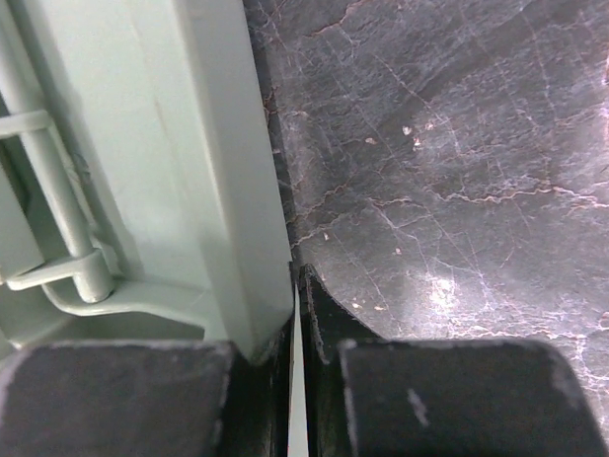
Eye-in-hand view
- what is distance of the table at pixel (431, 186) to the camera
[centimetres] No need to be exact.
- about 13 centimetres
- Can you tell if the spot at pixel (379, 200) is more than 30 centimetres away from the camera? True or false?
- false
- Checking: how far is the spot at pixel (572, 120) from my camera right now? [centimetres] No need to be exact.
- about 10 centimetres
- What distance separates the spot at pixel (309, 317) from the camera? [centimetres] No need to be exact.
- about 9 centimetres
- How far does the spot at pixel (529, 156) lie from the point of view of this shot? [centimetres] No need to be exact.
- about 11 centimetres
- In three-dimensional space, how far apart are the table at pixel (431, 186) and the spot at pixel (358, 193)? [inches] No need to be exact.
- about 1 inch
